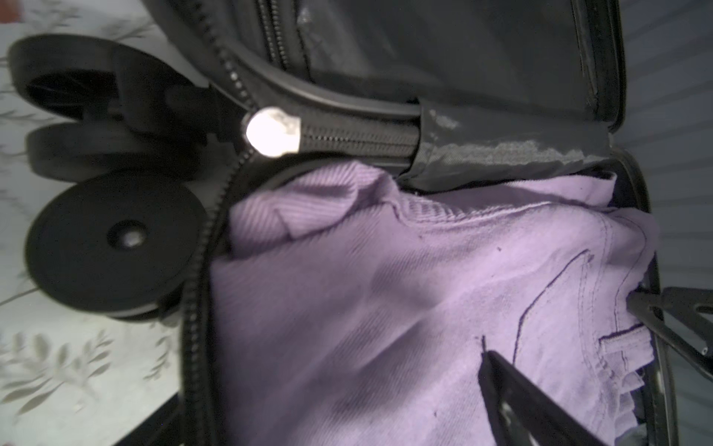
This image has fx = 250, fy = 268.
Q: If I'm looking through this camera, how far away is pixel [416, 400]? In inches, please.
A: 4.2 inches.
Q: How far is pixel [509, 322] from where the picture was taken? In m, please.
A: 0.143 meters.
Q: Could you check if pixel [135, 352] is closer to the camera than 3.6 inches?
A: No.
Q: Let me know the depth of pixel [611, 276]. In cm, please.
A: 21.2 centimeters.
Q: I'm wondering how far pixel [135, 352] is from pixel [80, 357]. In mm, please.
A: 21 millimeters.
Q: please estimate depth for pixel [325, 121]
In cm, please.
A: 8.2 centimeters.
